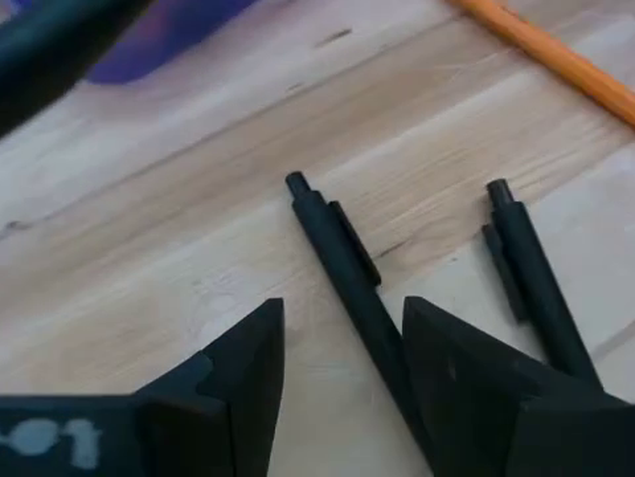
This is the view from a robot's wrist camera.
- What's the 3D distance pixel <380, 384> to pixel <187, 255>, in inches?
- About 2.8 in apart.
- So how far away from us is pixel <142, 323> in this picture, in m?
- About 0.127 m from the camera.
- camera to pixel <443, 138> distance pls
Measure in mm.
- 151 mm.
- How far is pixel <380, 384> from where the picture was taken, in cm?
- Estimated at 12.0 cm.
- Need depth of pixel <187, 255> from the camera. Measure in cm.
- Roughly 13.5 cm.
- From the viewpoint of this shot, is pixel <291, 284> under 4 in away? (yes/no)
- no
